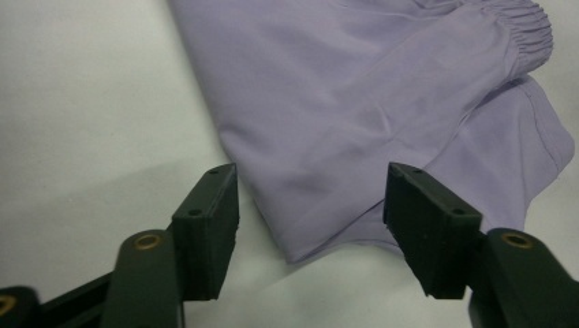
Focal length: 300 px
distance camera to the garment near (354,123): 13.1cm
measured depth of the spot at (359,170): 11.0cm
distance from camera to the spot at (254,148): 11.2cm
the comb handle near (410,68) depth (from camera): not visible
